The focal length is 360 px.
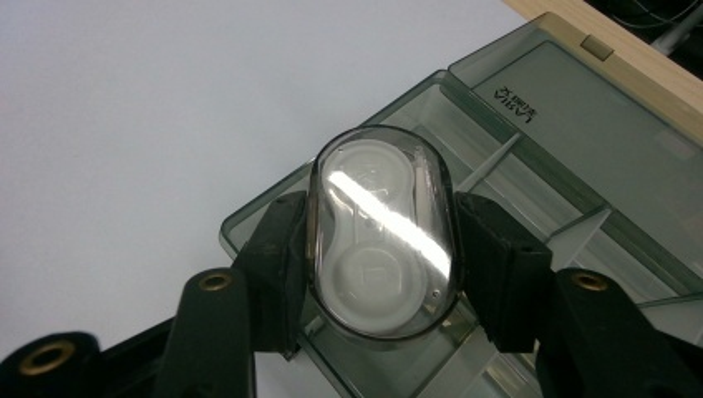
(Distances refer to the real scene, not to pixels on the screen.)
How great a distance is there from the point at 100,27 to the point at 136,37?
0.023m

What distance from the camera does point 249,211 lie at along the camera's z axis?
0.438 feet

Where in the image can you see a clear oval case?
[382,231]

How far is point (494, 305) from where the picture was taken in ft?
0.250

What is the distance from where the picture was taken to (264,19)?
0.235 m

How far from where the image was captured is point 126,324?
0.489ft

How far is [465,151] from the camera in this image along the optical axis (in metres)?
0.193

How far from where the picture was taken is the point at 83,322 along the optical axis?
5.82 inches

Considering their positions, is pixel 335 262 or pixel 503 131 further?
pixel 503 131

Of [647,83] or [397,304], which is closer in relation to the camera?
[397,304]

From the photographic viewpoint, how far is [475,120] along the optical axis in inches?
6.89

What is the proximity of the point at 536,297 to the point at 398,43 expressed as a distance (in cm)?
20.6

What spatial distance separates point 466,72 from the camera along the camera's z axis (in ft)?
0.644

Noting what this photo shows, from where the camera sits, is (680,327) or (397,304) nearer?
(397,304)

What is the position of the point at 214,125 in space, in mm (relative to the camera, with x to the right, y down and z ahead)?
(-74, -41, 196)

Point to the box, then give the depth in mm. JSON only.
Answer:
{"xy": [572, 150], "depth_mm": 209}

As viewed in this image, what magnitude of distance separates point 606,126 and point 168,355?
0.257 m

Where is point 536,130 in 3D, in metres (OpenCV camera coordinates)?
(0.109, -0.041, 0.209)

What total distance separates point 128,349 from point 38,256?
5.31 inches
